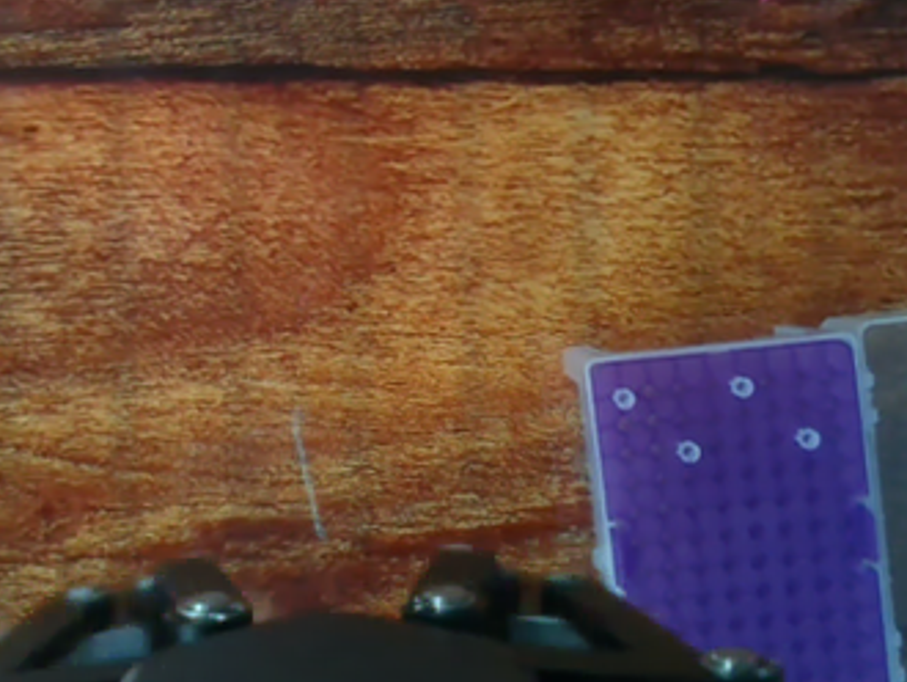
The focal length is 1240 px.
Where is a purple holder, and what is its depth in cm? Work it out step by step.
Position in the image: (740, 554)
Endpoints: (601, 558), (877, 528)
Span in the image = √((877 − 601)² + (558 − 528)²) = 278 px
Physical span ≈ 8.4 cm
Distance = focal length × physical span / span in the image = 1240 × 8.4 / 278 = 37.5 cm
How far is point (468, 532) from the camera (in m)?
0.42
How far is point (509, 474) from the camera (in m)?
0.42
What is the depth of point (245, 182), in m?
0.42
